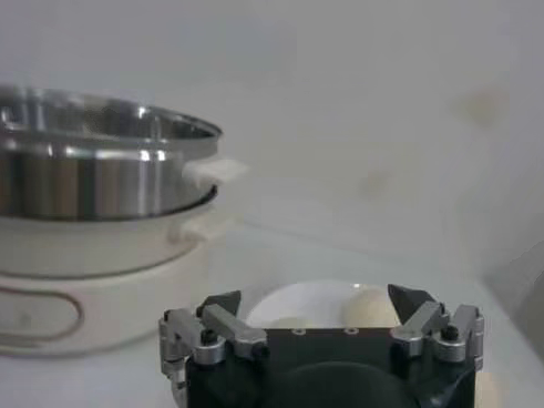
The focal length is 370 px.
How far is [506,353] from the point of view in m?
0.483

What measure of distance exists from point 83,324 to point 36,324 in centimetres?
3.6

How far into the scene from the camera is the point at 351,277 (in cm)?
66.0

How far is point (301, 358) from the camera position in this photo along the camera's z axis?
14.5cm

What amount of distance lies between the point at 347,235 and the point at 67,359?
0.497 m

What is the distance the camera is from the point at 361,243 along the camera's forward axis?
2.313 feet

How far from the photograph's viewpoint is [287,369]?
138 mm

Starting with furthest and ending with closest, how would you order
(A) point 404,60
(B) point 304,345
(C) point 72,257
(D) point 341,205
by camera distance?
(D) point 341,205 → (A) point 404,60 → (C) point 72,257 → (B) point 304,345

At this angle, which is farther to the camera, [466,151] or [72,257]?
[466,151]

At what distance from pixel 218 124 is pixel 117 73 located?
0.226 meters

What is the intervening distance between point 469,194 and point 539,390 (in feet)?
1.087

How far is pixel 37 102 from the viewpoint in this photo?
49.8cm

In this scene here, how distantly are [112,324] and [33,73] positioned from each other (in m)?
0.668

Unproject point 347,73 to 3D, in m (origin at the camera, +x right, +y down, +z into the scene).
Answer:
(0.133, -0.228, 0.638)

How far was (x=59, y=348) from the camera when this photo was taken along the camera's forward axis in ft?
1.113

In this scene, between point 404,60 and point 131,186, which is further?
point 404,60

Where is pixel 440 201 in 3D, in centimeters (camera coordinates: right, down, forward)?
(31.1, -0.5, 65.4)

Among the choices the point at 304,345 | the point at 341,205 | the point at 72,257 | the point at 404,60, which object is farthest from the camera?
the point at 341,205

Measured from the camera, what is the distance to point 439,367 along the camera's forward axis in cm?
13.7

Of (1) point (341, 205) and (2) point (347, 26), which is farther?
(1) point (341, 205)

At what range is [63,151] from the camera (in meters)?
0.284

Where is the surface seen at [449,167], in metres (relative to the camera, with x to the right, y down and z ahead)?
(0.319, -0.065, 0.637)

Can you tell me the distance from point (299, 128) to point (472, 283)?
0.444 m
